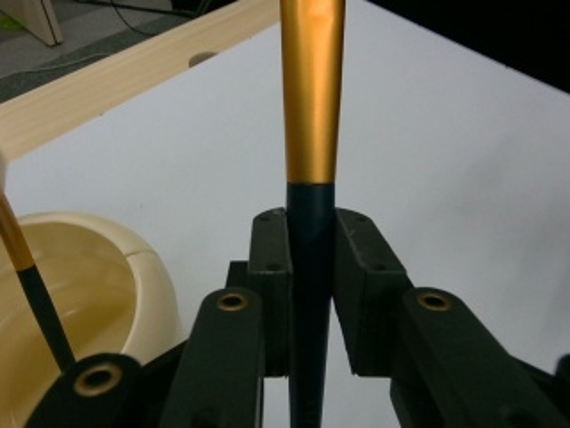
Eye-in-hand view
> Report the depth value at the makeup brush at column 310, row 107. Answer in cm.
~8.2 cm
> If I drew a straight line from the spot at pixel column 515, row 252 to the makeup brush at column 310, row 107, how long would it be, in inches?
~11.5 in
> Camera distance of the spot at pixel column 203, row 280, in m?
~0.257 m
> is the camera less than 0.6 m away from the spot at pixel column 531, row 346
yep
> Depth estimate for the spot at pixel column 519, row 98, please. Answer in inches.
~17.0 in
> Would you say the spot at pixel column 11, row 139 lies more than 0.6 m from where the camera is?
nope
